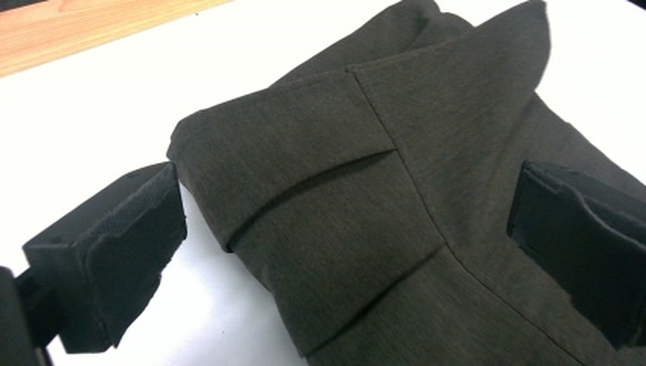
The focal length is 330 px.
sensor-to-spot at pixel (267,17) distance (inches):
10.5
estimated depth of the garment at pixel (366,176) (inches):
5.7
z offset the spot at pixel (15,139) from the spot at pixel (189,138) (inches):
1.0
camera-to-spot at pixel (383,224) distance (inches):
5.3
